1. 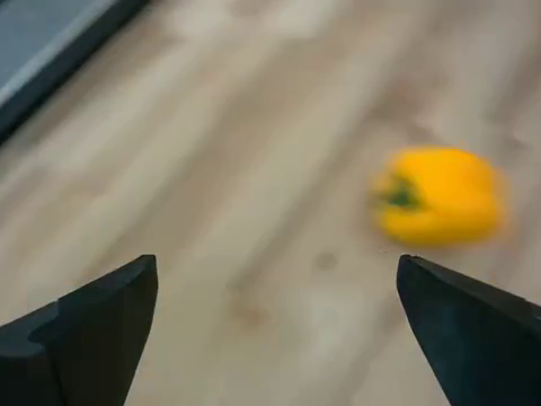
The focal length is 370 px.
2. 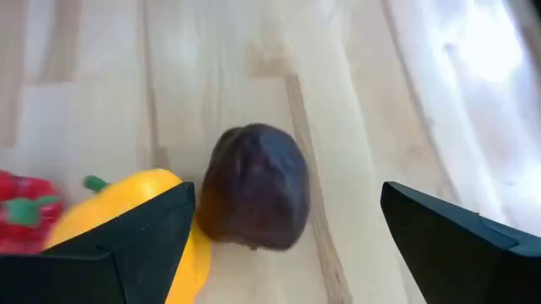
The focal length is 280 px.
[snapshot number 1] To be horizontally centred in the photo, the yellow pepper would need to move left.
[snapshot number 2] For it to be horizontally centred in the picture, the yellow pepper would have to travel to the right.
